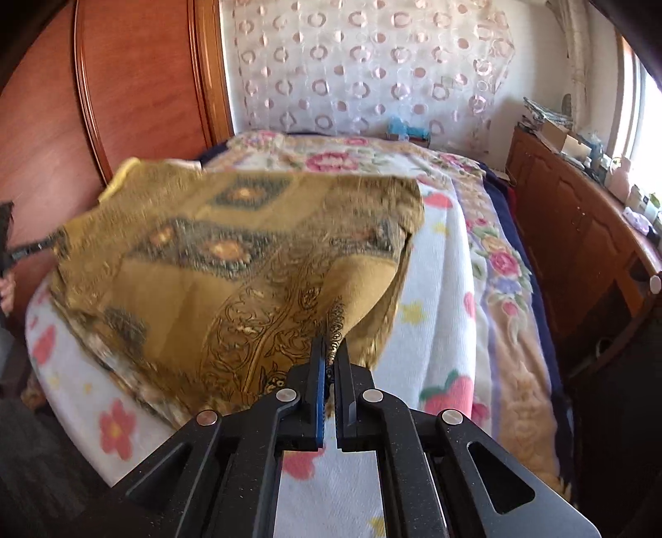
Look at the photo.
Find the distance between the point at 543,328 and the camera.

52.4 cm

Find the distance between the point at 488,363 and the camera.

47.5 cm

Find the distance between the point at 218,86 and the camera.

155.9 cm

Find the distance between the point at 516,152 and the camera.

133.2 cm

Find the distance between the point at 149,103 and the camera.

68.6 cm

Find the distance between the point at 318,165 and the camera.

105.9 cm

